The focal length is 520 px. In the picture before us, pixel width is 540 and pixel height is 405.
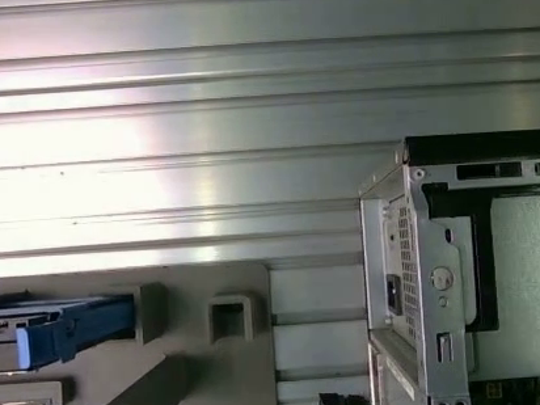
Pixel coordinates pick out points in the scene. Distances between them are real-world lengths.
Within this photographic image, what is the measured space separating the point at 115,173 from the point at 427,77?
23.9cm

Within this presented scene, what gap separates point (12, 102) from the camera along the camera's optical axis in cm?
39.6

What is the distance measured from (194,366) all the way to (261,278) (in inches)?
3.05

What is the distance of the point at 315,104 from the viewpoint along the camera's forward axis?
0.38 metres

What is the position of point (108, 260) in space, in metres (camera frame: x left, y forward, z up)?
(0.116, 0.382, -0.042)

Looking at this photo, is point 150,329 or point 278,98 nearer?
point 150,329

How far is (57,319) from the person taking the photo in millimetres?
245

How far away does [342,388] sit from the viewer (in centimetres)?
36.3

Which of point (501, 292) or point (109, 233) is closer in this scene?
point (501, 292)

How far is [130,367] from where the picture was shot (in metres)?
0.37

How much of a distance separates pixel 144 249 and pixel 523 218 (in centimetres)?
26.2

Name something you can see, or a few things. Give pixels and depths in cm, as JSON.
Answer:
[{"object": "disk", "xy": [38, 333], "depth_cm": 21.9}]

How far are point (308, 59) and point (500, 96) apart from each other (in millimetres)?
145

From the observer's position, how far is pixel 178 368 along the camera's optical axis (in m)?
0.35

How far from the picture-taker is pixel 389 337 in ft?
1.04

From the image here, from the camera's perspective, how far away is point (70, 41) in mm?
397

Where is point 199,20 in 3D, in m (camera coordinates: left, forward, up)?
(0.051, 0.393, 0.135)

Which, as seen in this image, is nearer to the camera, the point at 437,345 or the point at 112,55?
the point at 437,345
